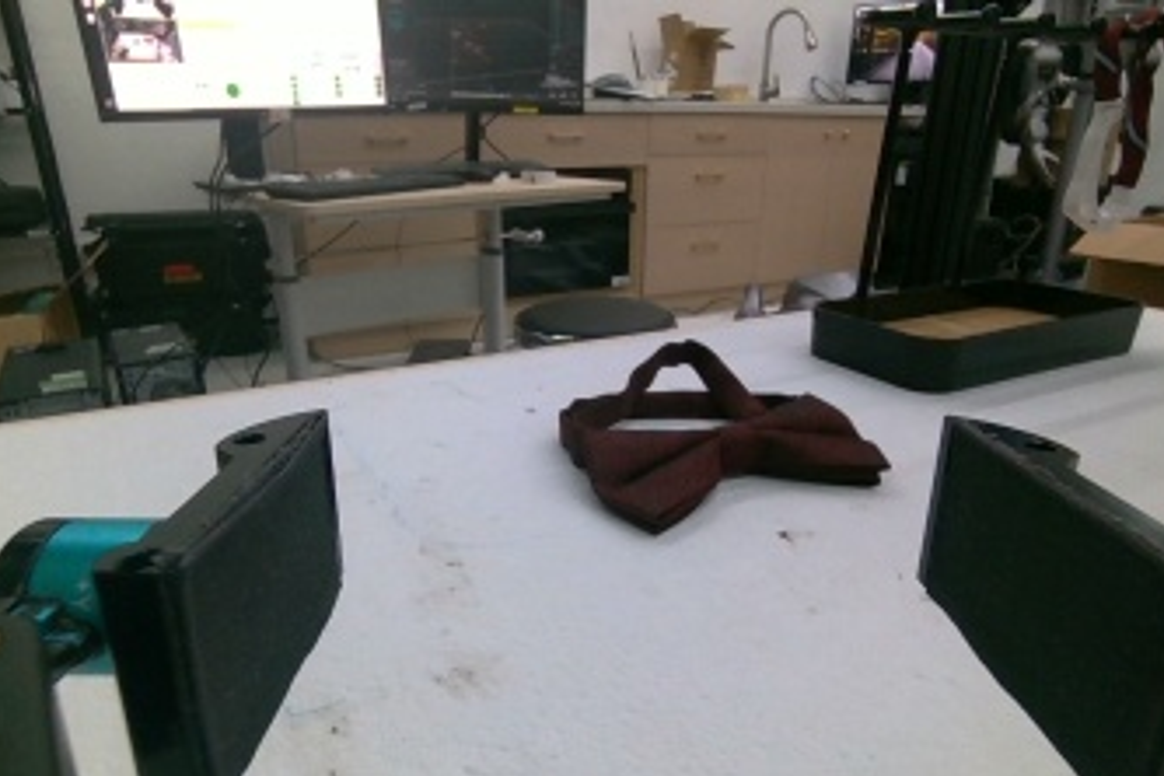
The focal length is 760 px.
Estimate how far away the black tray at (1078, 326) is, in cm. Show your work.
True size ≈ 20.1 cm
Opposite edges: (812, 350), (1136, 321)
Size in the image = √((1136 - 812)² + (350 - 321)²) = 325 px
Depth = focal length × true size / size in the image = 760 × 20.1 / 325 = 47.0 cm
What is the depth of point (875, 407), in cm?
38.4
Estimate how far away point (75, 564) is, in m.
0.07
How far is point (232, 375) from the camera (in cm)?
242.9
